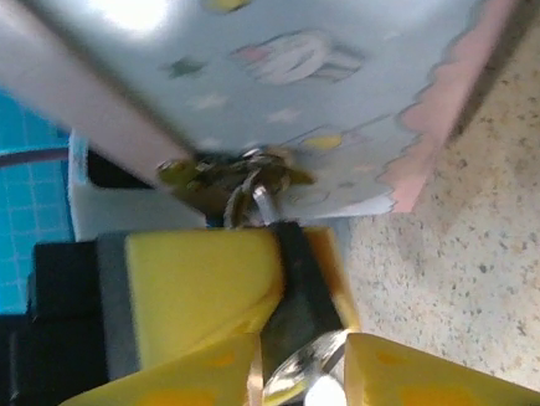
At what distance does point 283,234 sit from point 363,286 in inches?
7.85

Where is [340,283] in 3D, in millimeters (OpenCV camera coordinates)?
(16, 18, 111)

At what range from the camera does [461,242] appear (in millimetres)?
175

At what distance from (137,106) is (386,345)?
6.3 cm

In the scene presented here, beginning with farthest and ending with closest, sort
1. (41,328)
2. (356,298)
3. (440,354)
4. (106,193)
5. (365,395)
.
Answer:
1. (356,298)
2. (440,354)
3. (106,193)
4. (41,328)
5. (365,395)

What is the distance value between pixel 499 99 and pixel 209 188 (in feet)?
0.299

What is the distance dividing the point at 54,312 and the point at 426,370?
0.119 metres

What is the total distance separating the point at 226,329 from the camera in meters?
0.103

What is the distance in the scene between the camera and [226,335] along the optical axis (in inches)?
4.05

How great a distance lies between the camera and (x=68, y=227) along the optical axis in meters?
0.751

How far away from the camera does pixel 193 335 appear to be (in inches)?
4.15

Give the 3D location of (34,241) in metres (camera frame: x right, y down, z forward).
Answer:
(-0.352, 0.057, 0.748)

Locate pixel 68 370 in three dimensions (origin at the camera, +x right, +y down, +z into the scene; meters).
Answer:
(-0.060, 0.050, 0.151)

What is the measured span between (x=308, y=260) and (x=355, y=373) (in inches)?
1.18

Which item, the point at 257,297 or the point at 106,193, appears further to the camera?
the point at 106,193

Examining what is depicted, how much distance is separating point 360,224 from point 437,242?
0.096 meters

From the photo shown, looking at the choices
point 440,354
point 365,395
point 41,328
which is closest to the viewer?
point 365,395

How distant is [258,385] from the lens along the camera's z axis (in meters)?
0.091

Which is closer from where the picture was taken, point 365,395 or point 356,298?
point 365,395

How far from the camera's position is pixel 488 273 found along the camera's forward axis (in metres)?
0.159

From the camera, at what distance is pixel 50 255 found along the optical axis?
0.158m

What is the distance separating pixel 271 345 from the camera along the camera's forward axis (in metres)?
0.105

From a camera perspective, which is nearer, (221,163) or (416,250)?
(221,163)
